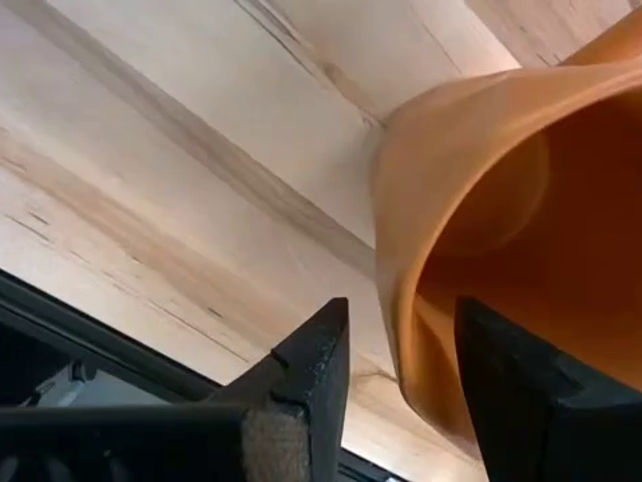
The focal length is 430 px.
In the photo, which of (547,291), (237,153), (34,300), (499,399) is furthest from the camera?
(34,300)

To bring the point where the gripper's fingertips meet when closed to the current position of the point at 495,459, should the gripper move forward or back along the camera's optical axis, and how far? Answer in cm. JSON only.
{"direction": "back", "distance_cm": 2.9}

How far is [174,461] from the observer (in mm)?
37

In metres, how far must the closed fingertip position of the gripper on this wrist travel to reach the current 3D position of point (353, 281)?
0.077

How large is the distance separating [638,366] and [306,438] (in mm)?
99

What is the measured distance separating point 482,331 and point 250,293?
0.389 feet

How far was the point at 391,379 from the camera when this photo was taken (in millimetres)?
207

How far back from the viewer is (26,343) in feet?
0.626

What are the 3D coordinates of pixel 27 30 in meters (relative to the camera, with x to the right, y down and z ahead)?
(-0.091, -0.066, 0.144)

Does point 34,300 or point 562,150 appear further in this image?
point 34,300

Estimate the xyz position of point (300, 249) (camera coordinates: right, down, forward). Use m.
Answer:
(-0.008, 0.003, 0.177)

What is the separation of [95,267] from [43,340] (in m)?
0.043

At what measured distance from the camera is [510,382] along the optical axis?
71 mm

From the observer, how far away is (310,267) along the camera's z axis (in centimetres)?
18.1

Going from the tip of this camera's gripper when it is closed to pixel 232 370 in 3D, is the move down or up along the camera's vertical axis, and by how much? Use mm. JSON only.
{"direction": "down", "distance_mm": 40}

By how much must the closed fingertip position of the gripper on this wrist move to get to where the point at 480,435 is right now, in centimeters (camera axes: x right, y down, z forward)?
(1.0, 2.0, -2.3)

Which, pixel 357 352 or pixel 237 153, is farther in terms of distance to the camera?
pixel 357 352

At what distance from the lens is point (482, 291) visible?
0.482 ft

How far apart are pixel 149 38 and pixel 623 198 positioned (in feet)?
0.511

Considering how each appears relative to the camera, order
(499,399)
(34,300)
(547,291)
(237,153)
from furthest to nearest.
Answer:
(34,300)
(237,153)
(547,291)
(499,399)

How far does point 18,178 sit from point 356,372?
0.155 m

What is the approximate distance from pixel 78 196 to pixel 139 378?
8.3cm

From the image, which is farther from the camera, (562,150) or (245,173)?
(245,173)

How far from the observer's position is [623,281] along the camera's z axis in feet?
0.383

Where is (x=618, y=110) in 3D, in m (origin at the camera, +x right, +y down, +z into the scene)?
(0.080, -0.035, 0.108)

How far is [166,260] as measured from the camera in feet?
0.582

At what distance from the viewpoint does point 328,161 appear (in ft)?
0.534
